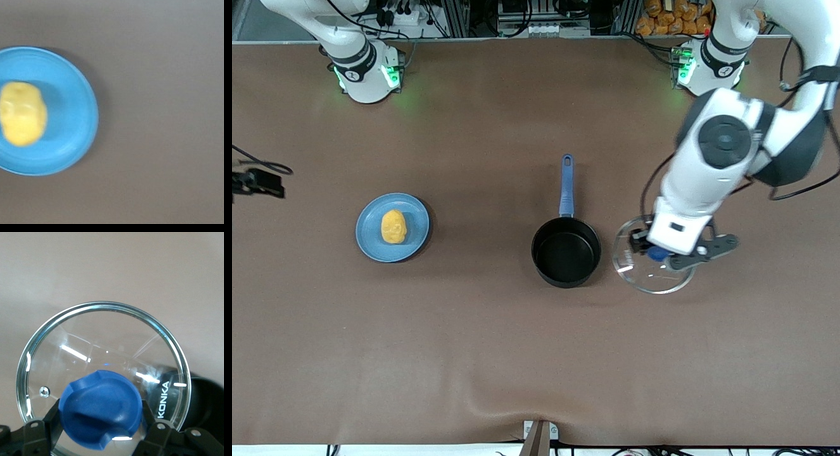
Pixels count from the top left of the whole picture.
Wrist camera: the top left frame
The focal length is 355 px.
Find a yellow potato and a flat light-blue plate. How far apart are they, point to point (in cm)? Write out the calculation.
Yellow potato: at (21, 113), depth ~ 47.8 cm
Flat light-blue plate: at (67, 129), depth ~ 53.4 cm
Gap across the image ~ 6.3 cm
Depth gap = 53.4 - 47.8 = 5.6 cm
Distance = sqrt(gap across the image**2 + depth gap**2) = sqrt(6.3**2 + 5.6**2) = 8.4 cm
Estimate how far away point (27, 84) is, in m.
0.493
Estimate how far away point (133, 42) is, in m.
0.494
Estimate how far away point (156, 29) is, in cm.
48.7
